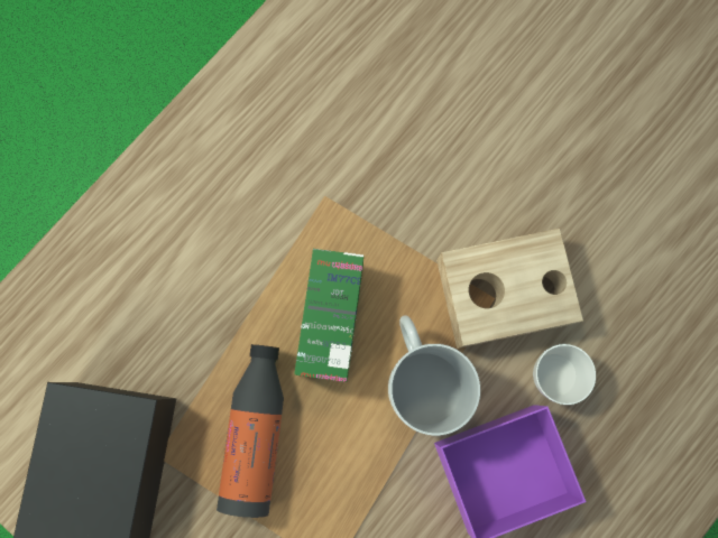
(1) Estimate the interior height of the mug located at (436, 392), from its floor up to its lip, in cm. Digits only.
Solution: 9.8
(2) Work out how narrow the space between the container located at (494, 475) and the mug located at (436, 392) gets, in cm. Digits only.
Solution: 1.4
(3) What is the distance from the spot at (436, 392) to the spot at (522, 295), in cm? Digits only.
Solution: 13.9
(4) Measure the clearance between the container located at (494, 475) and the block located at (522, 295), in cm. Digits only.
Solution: 7.6
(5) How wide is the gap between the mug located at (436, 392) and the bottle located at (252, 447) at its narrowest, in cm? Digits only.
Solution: 10.9
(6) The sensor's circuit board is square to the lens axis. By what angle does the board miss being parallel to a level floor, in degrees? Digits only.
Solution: 9
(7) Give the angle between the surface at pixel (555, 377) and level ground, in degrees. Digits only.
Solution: 0
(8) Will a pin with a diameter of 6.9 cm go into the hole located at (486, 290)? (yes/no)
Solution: no
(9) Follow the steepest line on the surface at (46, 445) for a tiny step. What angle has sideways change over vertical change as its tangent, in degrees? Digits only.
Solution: 90
